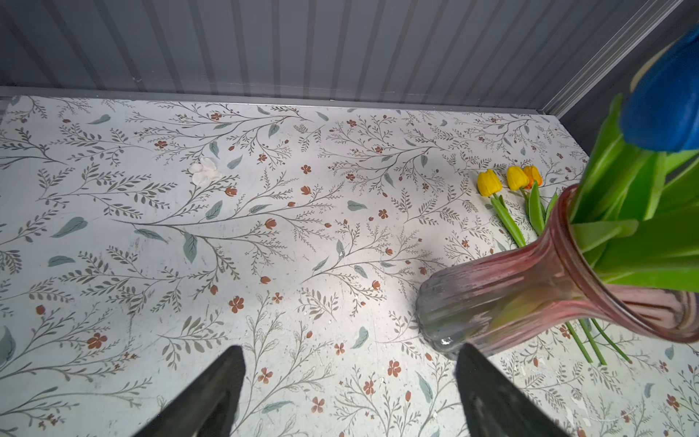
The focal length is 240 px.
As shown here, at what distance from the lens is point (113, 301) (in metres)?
0.26

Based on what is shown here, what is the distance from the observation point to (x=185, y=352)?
253 millimetres

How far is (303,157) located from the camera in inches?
16.14

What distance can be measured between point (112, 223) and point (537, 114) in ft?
2.92

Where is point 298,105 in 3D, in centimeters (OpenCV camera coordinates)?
(-9.6, -20.1, 46.6)

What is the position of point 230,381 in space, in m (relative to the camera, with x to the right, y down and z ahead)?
(-0.041, 0.052, 0.084)

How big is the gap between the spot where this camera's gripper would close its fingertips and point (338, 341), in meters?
0.21

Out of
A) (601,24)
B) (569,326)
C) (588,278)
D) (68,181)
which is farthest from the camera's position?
(601,24)

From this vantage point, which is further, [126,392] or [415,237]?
[415,237]

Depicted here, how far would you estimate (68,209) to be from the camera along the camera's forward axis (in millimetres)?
292

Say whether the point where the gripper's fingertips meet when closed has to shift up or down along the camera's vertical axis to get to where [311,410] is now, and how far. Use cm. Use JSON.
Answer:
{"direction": "down", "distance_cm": 13.7}

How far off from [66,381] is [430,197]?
48.2cm

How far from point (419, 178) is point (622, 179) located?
317 millimetres

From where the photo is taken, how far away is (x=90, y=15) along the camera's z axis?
0.32 m

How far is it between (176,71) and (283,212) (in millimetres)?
285

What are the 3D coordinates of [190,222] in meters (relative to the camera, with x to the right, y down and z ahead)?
(-0.206, 0.006, 0.317)

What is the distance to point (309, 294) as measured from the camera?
30.9 centimetres

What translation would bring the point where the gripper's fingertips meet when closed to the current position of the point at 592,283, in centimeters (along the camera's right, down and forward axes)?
(13.4, -1.6, 4.0)

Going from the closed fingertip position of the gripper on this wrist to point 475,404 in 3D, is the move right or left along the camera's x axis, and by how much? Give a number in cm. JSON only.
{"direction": "right", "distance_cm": 4.2}

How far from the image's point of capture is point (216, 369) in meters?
0.08

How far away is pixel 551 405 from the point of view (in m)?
0.31

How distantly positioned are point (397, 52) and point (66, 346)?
0.59 metres

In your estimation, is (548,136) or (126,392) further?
(548,136)

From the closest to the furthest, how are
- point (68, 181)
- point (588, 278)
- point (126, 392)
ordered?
1. point (588, 278)
2. point (126, 392)
3. point (68, 181)

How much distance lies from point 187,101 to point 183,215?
208 mm

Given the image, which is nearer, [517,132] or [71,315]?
[71,315]

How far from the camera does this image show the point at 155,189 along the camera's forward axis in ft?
1.07
